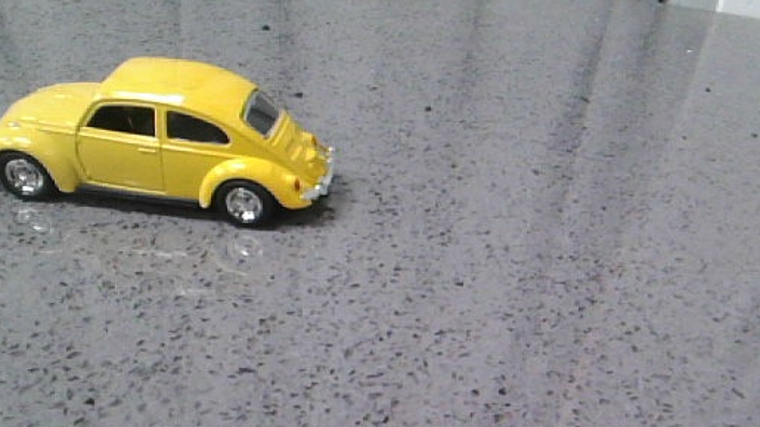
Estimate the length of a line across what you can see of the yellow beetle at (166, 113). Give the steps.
True size ~ 4.6 cm
Edge pixels: (156, 197), (173, 59)
Size in pixels = sqrt((173 - 156)**2 + (197 - 59)**2) = 139 px
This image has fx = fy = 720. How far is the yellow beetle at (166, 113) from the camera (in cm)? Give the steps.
Distance from the camera = focal length * true size / size in pixels = 720 * 4.6 / 139 = 23.8 cm
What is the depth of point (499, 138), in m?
0.332
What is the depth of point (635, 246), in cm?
27.1
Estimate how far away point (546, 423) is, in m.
0.190
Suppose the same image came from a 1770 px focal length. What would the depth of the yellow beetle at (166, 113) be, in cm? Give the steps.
Distance from the camera = focal length * true size / size in pixels = 1770 * 4.6 / 139 = 58.6 cm
